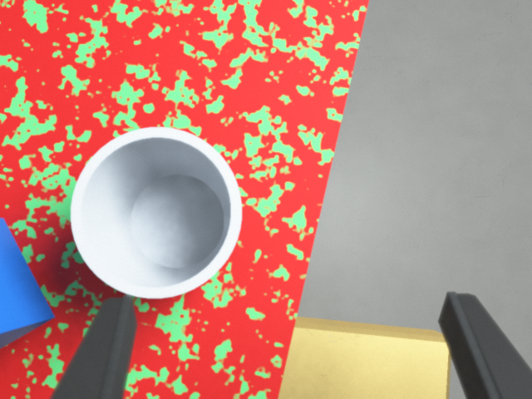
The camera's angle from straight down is 6°.
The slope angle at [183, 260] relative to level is 0°.
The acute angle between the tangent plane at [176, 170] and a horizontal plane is 78°.
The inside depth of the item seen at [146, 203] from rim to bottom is 5 cm.
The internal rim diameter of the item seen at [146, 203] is 5 cm.
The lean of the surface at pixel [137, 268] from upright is 8°.
